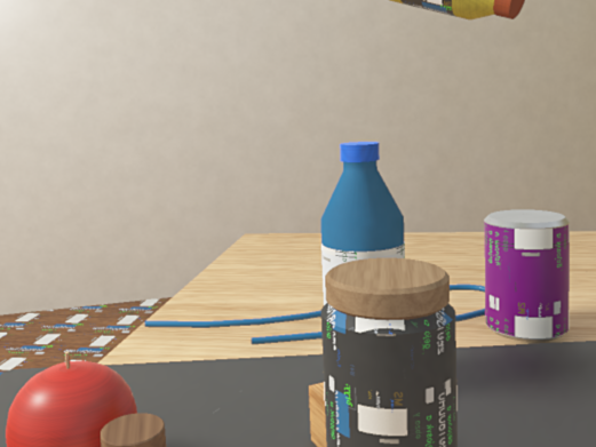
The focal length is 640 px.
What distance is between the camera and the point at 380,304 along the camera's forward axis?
0.30 metres

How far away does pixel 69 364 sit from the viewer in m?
0.39

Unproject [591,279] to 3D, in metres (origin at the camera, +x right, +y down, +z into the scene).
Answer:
(0.349, 0.065, 0.781)

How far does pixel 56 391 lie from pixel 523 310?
1.332ft

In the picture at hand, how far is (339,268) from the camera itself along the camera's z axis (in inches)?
13.33

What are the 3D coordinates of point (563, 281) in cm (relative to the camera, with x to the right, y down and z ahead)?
(23.8, 5.2, 59.0)

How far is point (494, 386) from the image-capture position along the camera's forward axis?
51.2 cm

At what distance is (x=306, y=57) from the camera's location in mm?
2750

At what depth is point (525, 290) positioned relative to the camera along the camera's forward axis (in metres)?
0.59

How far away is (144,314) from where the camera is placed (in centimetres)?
258.0

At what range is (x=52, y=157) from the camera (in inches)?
101.57

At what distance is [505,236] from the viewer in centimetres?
58.6

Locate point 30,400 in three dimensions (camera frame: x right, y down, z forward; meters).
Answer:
(-0.156, 0.103, 0.373)
